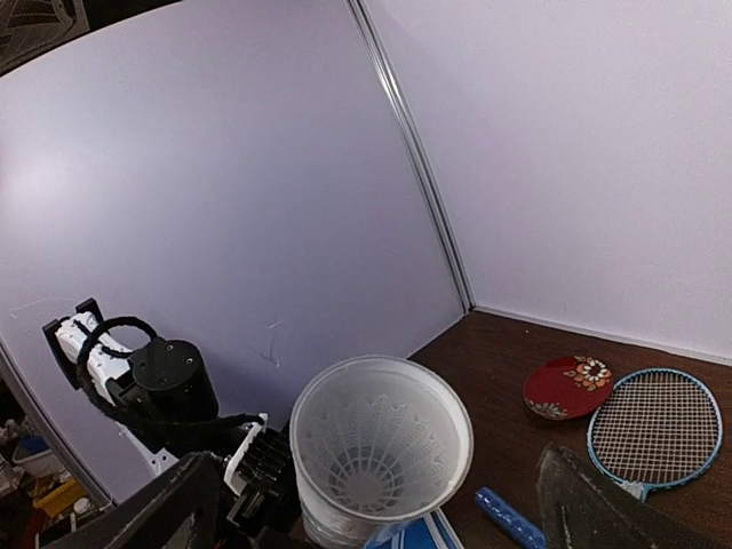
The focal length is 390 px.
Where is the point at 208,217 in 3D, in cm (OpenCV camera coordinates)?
(-31.5, -10.5, 70.3)

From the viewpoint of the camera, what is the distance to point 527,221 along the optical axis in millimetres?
748

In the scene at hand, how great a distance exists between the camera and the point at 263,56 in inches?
28.12

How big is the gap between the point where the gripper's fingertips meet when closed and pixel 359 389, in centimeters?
5.9

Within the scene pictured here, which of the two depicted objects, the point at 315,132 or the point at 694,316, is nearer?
the point at 694,316

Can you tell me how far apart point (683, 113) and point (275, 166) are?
0.735 metres

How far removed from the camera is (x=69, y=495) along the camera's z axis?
0.652 m

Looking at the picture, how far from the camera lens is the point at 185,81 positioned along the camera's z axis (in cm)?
64.6

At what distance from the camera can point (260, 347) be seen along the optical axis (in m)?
0.776

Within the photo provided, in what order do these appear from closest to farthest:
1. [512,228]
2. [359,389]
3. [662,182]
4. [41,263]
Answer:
[359,389], [662,182], [41,263], [512,228]

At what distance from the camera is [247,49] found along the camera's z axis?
697mm

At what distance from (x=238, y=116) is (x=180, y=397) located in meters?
0.627

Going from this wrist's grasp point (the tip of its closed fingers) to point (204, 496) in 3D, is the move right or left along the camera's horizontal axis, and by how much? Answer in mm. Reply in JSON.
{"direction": "left", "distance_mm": 48}

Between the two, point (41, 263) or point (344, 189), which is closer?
point (41, 263)

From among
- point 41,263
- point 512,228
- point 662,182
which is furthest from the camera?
point 512,228

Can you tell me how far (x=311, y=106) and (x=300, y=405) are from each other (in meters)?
0.774

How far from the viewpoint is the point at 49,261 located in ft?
1.809

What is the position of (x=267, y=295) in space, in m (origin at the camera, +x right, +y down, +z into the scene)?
(-0.214, 0.048, 0.777)

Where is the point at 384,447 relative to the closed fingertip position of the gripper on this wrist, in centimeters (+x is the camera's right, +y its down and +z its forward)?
(0.4, 2.4, 6.9)

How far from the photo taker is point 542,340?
73.7 centimetres

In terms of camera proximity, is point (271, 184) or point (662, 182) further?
point (271, 184)

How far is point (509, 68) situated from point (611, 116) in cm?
21.0

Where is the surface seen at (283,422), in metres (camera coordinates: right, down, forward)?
(-0.197, 0.336, 0.809)

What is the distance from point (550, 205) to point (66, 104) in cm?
95.1

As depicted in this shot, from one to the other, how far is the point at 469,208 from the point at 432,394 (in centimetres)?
78.3

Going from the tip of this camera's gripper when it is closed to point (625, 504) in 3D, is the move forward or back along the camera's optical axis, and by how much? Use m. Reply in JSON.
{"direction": "back", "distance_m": 0.034}

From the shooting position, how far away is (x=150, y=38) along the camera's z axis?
59.2 cm
